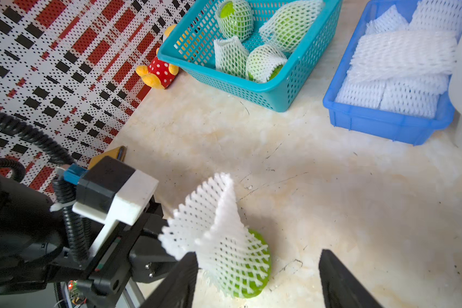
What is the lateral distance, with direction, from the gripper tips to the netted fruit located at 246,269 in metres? 0.010 m to the left
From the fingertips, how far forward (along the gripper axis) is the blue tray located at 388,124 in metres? 0.163 m
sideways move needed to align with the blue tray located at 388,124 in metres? 0.165 m to the right
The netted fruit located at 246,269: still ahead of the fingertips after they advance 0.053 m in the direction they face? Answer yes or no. yes
